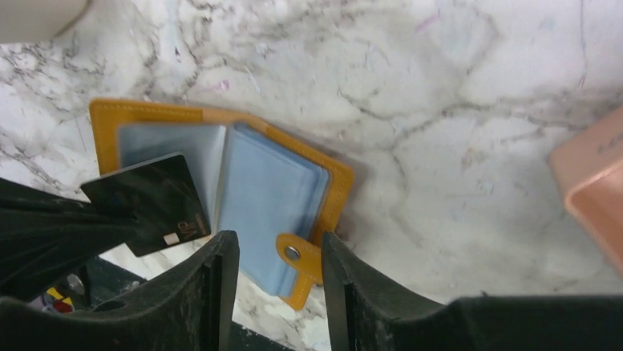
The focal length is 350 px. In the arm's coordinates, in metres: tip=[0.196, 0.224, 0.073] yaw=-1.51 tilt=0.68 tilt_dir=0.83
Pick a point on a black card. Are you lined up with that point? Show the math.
Black card: at (150, 188)
Spot straight below the gripper: (323, 201)
Gap right in the image ≈ -0.094 m
Gap up in the image ≈ 0.003 m
Image right, in the arm's axes = (cos(yaw), sin(yaw)) = (cos(-1.51), sin(-1.51)) = (0.061, -0.998)
Image up, in the arm's axes = (-sin(yaw), cos(yaw)) = (0.998, 0.061)
Move = gap right * image right + gap up * image up = -0.094 * (0.061, -0.998) + 0.003 * (0.998, 0.061) = (-0.003, 0.094) m
Goal = tip + move = (0.196, 0.224) + (-0.003, 0.094) = (0.193, 0.318) m
Length of the move = sqrt((-0.003)^2 + 0.094^2) = 0.094 m
Lined up (within 0.02 m)? 0.094 >= 0.02, so no
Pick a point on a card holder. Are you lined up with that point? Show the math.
Card holder: at (115, 112)
Spot straight below the gripper: (323, 201)
Gap right in the image ≈ -0.103 m
Gap up in the image ≈ 0.046 m
Image right, in the arm's axes = (cos(yaw), sin(yaw)) = (cos(-1.51), sin(-1.51)) = (0.061, -0.998)
Image up, in the arm's axes = (-sin(yaw), cos(yaw)) = (0.998, 0.061)
Move = gap right * image right + gap up * image up = -0.103 * (0.061, -0.998) + 0.046 * (0.998, 0.061) = (0.040, 0.106) m
Goal = tip + move = (0.196, 0.224) + (0.040, 0.106) = (0.236, 0.330) m
Length of the move = sqrt(0.040^2 + 0.106^2) = 0.113 m
Lined up (within 0.02 m)? 0.113 >= 0.02, so no
